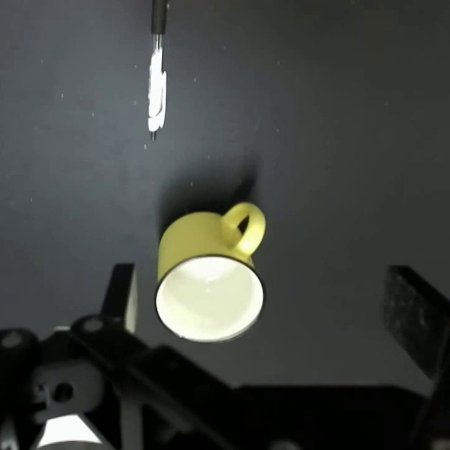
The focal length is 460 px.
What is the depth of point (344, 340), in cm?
54.8
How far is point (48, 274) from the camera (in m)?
0.480
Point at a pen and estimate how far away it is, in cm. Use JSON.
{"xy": [158, 77], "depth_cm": 38.1}
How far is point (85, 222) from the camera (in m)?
0.449
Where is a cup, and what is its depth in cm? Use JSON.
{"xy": [211, 291], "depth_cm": 38.7}
